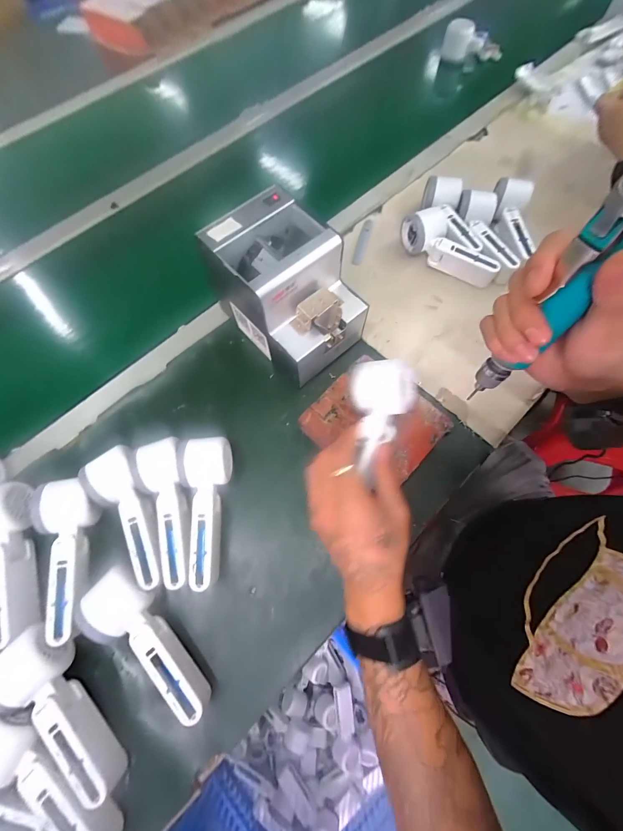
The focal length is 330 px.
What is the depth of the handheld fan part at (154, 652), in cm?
33.9
